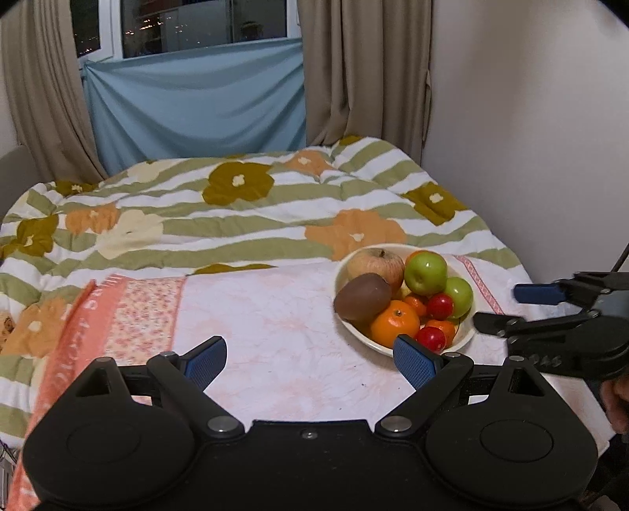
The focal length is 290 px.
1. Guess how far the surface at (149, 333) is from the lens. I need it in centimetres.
33.8cm.
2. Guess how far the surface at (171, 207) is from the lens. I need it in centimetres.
88.6cm.
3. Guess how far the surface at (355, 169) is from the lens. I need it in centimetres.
112.3cm.
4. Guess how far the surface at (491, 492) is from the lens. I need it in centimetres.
3.4cm.
